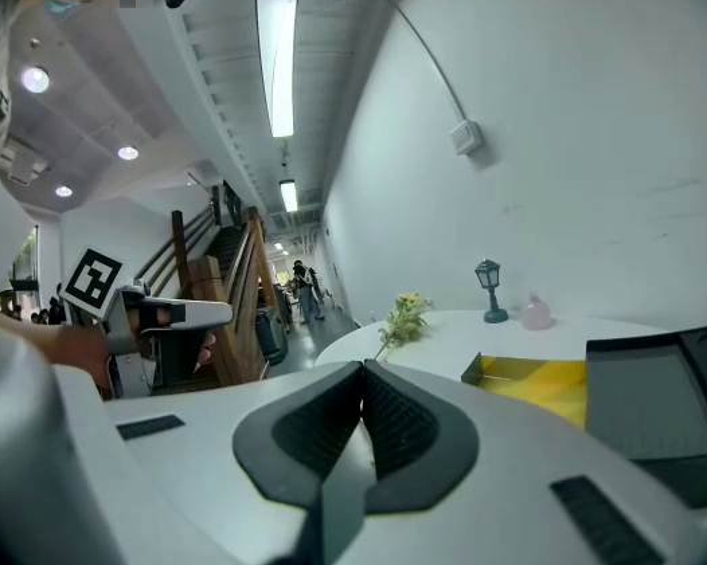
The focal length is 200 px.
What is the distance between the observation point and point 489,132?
0.431 m

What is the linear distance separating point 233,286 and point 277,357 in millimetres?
1153

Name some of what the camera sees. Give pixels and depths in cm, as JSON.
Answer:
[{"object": "yellow box", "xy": [528, 377], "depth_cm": 25.9}]

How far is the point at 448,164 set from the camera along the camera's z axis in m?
0.642

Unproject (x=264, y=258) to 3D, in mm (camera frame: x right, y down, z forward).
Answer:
(-1426, -365, 3092)

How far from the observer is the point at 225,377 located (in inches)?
46.72

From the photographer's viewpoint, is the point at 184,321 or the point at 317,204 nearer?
the point at 184,321

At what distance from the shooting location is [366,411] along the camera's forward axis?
0.106 m

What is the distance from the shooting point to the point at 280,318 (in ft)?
9.937

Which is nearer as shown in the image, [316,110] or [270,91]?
[270,91]

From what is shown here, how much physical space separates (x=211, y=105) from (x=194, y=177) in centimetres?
391.6

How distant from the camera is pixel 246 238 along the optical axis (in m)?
2.384

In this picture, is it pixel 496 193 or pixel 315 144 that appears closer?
pixel 496 193

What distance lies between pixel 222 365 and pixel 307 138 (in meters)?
2.415

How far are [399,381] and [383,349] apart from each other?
53.4cm

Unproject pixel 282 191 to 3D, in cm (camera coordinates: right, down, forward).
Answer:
(-100.0, -125.2, 258.4)

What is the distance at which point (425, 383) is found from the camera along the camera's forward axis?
0.087 metres

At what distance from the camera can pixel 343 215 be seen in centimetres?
236.5
